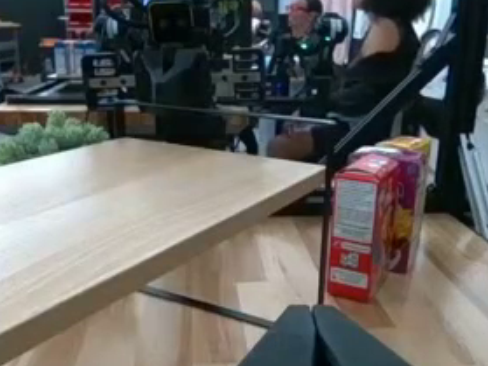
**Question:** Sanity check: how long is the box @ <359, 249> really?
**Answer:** 13.5 cm

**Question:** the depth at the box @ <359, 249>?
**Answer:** 52.5 cm

